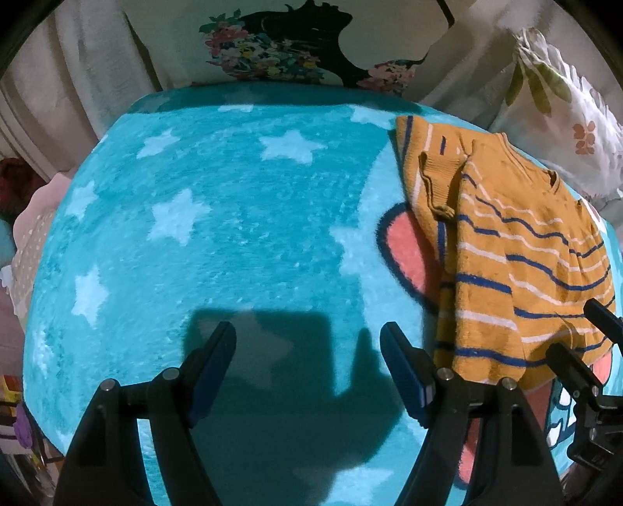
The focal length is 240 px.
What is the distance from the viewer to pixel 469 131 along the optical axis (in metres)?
0.213

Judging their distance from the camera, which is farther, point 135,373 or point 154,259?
point 154,259

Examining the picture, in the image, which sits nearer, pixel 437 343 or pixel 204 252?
pixel 437 343

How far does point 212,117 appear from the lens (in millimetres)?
219

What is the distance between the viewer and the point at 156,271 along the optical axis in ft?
0.506

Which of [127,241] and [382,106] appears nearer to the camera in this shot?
[127,241]

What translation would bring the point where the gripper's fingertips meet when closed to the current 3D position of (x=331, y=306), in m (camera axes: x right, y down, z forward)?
(0.015, -0.005, 0.020)

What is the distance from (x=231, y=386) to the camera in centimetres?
13.0

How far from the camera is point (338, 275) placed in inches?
6.25

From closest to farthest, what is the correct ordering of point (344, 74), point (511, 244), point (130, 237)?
1. point (511, 244)
2. point (130, 237)
3. point (344, 74)

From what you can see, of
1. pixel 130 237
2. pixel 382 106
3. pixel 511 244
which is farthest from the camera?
pixel 382 106

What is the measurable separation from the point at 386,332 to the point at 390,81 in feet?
0.939

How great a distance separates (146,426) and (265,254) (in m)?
0.160

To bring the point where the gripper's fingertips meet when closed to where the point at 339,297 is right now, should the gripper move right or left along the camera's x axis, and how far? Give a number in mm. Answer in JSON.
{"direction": "right", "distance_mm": 20}

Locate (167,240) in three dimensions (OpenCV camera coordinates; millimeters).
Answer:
(-110, -16, 164)

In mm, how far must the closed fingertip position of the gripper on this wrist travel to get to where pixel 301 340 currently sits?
20

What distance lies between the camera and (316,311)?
0.491ft

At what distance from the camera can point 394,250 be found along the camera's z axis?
0.167 metres

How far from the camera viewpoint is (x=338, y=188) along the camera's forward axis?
184 millimetres

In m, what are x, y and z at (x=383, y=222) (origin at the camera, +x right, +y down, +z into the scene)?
(0.057, -0.029, 0.175)

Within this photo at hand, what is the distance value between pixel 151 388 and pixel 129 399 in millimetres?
13

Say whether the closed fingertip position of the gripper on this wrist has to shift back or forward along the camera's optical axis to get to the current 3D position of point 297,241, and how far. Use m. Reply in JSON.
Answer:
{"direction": "forward", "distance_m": 0.036}

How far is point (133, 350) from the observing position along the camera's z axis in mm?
132

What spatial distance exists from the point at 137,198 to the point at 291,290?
169 millimetres

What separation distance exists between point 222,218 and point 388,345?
14.2cm

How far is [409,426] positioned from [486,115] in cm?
43.2

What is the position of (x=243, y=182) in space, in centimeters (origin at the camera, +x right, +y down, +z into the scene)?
(-5.3, -6.4, 18.4)
